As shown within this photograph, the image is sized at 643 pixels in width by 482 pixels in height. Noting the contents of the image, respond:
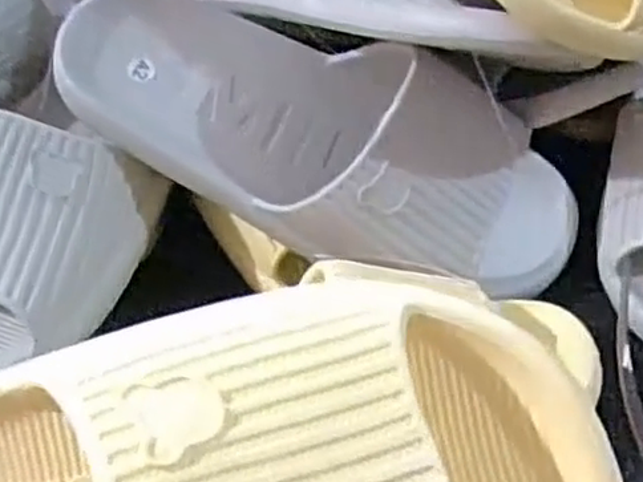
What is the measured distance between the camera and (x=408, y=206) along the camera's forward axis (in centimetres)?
39.9

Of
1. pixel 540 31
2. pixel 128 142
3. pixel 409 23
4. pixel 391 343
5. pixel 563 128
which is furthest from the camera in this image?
pixel 563 128

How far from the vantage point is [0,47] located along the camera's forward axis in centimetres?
47.0

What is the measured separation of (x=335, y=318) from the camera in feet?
0.74

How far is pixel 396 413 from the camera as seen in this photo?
21.3cm

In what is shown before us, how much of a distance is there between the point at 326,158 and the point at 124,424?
254 mm

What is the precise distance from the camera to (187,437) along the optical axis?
0.20 m

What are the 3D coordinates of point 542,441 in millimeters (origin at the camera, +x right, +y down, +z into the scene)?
(59, 53, 236)

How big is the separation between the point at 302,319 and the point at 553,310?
8.54 inches

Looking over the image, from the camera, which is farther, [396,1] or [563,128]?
[563,128]

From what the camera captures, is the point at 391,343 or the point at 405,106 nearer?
the point at 391,343

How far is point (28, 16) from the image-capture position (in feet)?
1.58

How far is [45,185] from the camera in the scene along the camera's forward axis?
0.41m

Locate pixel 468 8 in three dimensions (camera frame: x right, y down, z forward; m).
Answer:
(0.060, -0.095, 0.363)

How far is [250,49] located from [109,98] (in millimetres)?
73

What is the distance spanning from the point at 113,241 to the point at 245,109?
8.8 cm

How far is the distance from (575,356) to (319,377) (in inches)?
8.20

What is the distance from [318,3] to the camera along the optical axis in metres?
0.42

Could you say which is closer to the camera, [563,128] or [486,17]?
[486,17]

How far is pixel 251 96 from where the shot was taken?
1.444 feet

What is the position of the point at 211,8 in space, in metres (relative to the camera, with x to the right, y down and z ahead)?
(-0.053, -0.112, 0.433)

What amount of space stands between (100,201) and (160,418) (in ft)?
0.76

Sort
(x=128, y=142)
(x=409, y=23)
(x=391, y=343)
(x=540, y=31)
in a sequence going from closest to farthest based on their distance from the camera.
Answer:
(x=391, y=343)
(x=540, y=31)
(x=409, y=23)
(x=128, y=142)
